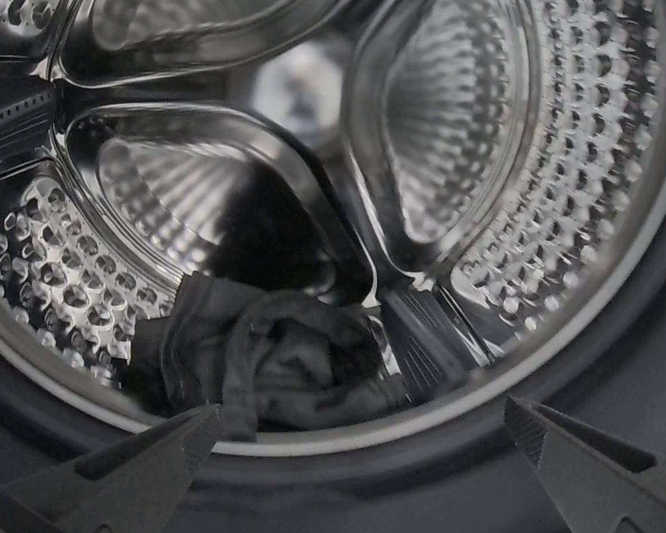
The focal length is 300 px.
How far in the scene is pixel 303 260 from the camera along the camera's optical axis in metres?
0.331

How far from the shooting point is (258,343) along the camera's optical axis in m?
0.170

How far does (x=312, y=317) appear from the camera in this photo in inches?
8.48

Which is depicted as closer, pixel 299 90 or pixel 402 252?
pixel 299 90

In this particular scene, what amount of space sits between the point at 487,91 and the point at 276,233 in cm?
27.6

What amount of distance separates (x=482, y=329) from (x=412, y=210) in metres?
0.144

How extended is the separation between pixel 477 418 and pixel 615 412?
58 millimetres

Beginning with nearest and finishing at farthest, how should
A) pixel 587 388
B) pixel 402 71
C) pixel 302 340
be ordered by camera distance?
pixel 587 388 → pixel 302 340 → pixel 402 71

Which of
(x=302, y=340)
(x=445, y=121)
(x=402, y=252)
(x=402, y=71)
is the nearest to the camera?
(x=302, y=340)

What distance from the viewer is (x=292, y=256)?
0.327 metres

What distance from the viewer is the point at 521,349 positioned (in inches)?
5.10

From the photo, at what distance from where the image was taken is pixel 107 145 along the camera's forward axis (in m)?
0.249

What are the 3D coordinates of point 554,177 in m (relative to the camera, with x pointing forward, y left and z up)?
(0.243, -0.219, 0.088)

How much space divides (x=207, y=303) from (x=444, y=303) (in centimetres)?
24.9

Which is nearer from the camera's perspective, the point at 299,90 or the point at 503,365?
the point at 503,365

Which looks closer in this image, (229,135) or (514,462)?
(514,462)

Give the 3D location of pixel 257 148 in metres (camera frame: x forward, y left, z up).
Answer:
(0.257, 0.069, 0.106)

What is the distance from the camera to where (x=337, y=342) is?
21.7cm

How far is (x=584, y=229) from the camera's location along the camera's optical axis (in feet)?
0.678

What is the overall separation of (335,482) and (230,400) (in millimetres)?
60

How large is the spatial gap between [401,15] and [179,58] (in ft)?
0.647

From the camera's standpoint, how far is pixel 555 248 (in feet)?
0.766

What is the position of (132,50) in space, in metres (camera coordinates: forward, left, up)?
(0.206, 0.187, 0.194)
